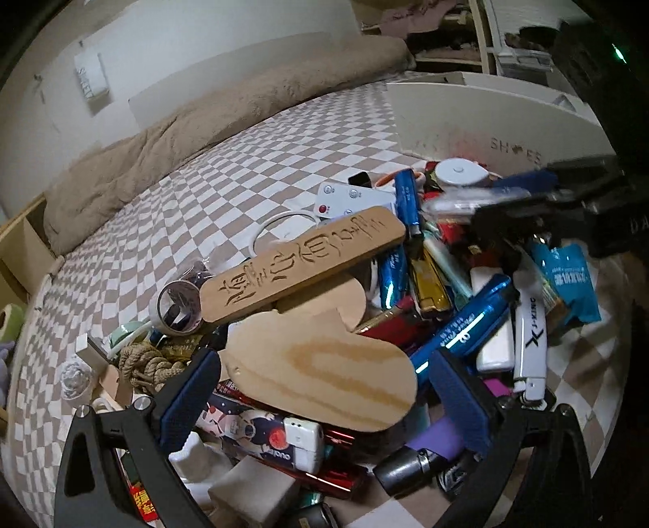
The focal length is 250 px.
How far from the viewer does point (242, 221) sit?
307 mm

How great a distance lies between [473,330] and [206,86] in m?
1.313

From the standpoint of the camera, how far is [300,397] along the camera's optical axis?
10.0 cm

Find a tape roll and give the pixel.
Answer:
(178, 305)

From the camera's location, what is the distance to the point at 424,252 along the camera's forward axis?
0.184 m

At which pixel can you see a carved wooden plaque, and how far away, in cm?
[300,264], 17.9 cm

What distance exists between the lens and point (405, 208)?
0.656ft

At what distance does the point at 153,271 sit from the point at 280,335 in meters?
0.301

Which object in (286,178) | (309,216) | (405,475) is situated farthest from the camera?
(286,178)

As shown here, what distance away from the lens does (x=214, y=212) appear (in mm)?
357

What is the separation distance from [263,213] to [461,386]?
0.289 m

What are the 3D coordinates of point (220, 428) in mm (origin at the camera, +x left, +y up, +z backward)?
(52, -77, -104)

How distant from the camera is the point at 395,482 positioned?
0.276ft

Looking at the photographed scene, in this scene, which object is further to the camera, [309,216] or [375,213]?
[309,216]

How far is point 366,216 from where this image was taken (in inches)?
7.73

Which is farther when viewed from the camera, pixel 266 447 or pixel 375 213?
pixel 375 213

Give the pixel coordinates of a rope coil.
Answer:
(146, 366)

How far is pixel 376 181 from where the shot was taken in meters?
0.282

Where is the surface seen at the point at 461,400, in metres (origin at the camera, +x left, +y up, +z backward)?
(-0.051, -0.044, -0.073)

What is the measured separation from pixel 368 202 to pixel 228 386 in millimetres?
196
